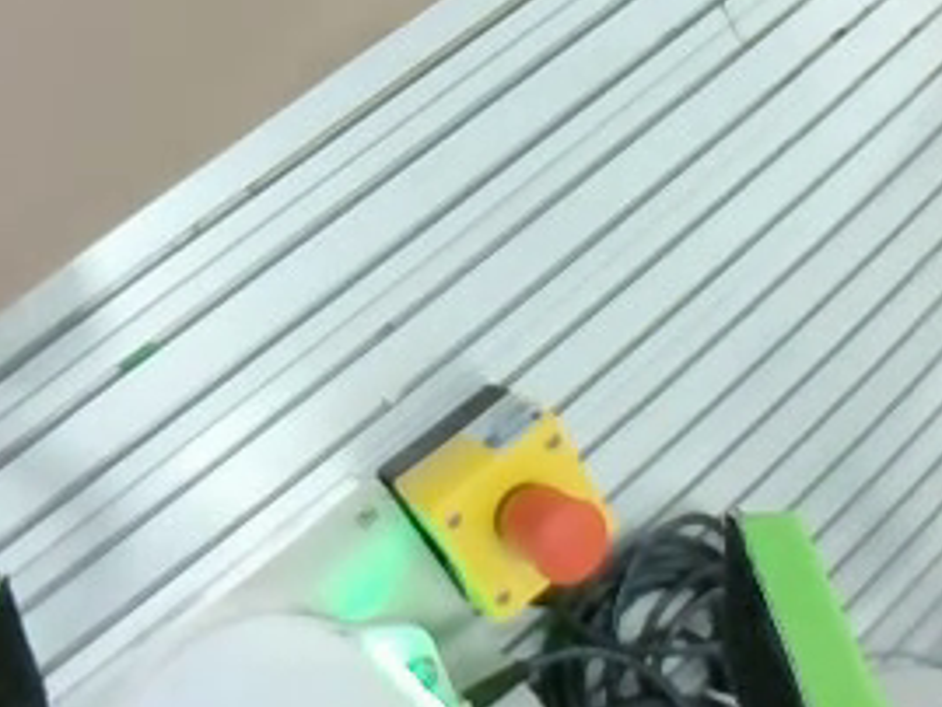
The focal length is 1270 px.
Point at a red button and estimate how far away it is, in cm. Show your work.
Location: (551, 526)
Edges: (513, 490), (599, 567)
Apparent span = sqrt((599 - 513)^2 + (567 - 490)^2) = 115 px
True span: about 5.1 cm
Distance from the camera = focal length * true span / apparent span = 1270 * 5.1 / 115 = 56.3 cm
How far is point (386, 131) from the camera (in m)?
0.576
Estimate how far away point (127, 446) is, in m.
0.547
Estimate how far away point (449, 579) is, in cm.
59.5
